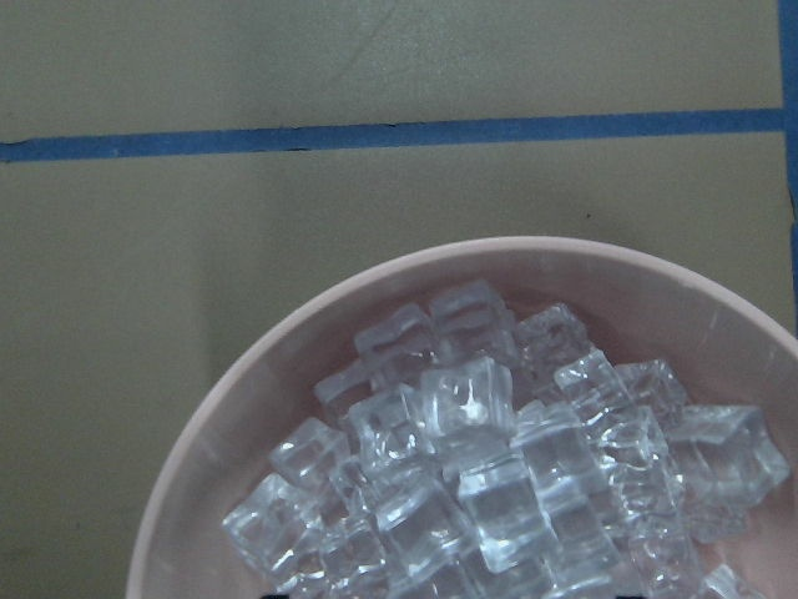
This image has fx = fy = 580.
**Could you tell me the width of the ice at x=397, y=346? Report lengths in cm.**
2.5

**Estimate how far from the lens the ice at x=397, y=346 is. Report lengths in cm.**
18.7

